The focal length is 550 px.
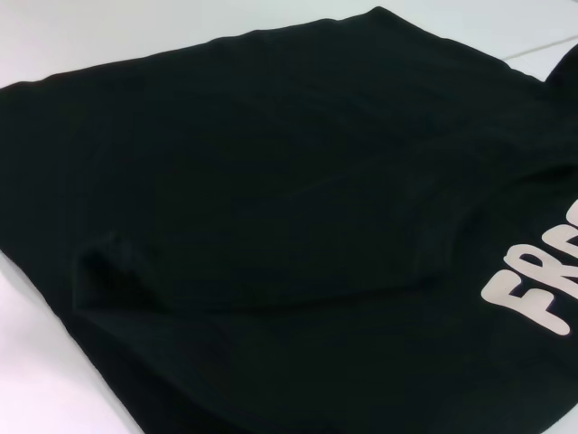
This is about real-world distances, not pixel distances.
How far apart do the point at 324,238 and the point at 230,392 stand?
113 millimetres

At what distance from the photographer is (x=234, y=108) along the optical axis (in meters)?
0.435

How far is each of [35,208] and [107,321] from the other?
4.09 inches

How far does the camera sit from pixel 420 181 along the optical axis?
1.194 ft

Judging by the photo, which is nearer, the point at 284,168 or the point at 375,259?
the point at 375,259

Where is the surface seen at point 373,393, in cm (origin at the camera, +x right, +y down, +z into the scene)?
(3.8, 7.4, 23.4)

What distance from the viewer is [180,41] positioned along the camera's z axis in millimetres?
537

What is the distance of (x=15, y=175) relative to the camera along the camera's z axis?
336mm

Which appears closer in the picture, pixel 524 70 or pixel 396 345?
pixel 396 345

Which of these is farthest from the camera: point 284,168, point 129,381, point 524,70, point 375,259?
point 524,70

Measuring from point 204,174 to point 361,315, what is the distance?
14.6 cm

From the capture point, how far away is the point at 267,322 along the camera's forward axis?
26.1 centimetres

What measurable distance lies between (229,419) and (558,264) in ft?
0.680

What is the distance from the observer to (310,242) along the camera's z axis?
0.305m

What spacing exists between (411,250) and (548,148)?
0.175 meters

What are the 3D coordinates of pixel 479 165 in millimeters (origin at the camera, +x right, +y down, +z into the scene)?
(137, -38, 386)

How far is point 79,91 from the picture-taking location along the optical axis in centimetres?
43.1

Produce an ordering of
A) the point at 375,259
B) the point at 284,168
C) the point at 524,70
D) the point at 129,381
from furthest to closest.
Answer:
1. the point at 524,70
2. the point at 284,168
3. the point at 375,259
4. the point at 129,381

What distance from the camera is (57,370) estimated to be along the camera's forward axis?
23.7 centimetres

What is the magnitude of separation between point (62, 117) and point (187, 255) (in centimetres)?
17.9

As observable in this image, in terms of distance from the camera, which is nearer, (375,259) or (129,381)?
(129,381)

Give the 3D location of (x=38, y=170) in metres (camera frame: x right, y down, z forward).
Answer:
(-0.151, -0.031, 0.344)

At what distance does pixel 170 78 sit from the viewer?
1.528ft
